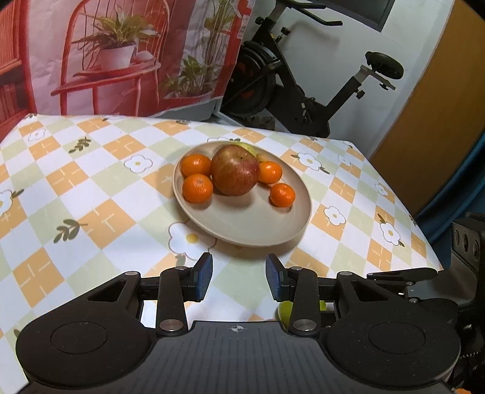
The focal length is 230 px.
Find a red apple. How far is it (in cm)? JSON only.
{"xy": [235, 168], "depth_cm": 26.8}
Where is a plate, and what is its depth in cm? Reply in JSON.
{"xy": [245, 220], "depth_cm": 29.2}
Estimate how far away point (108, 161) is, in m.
0.296
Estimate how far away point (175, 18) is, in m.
0.628
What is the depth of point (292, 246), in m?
0.290
